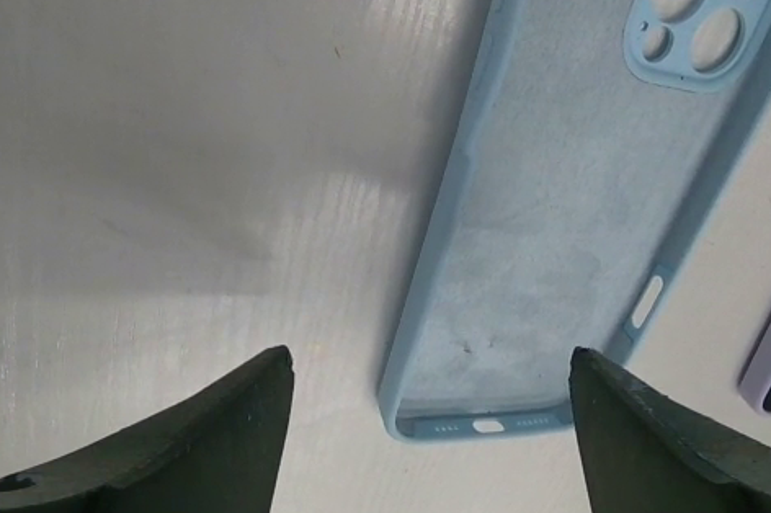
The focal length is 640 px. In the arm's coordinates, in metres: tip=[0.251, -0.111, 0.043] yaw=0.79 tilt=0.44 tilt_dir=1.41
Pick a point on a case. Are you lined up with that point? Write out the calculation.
Case: at (613, 162)
Going straight down, the gripper lands at: (389, 287)
Gap right in the image ≈ 0.064 m
Gap up in the image ≈ 0.027 m
Image right, in the arm's axes = (cos(yaw), sin(yaw)) = (cos(0.79), sin(0.79)) = (0.704, 0.710)
Image up, in the arm's axes = (-sin(yaw), cos(yaw)) = (-0.710, 0.704)
Move = gap right × image right + gap up × image up = 0.064 × (0.704, 0.710) + 0.027 × (-0.710, 0.704) = (0.026, 0.064) m
Target = tip + move = (0.251, -0.111) + (0.026, 0.064) = (0.277, -0.047) m
Distance to move = √(0.026² + 0.064²) = 0.069 m
Lined up (within 0.02 m)? 0.069 ≥ 0.02, so no
